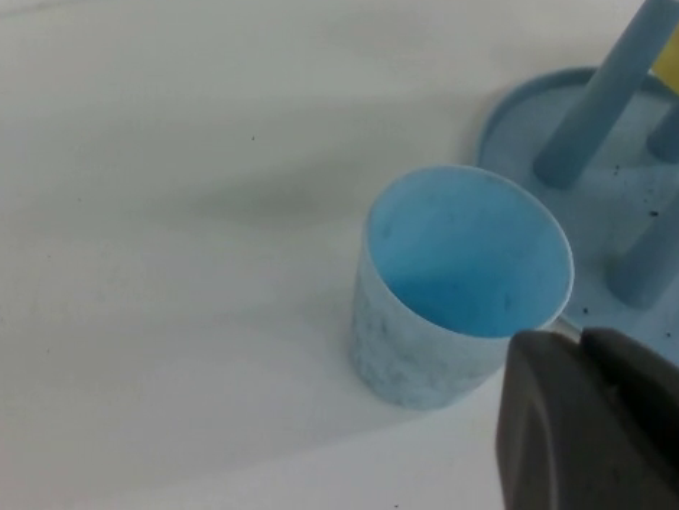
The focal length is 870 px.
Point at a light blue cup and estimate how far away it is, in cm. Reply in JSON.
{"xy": [460, 279], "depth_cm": 38.1}
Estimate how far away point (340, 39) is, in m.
0.55
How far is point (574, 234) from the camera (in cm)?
45.3
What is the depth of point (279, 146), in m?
0.49
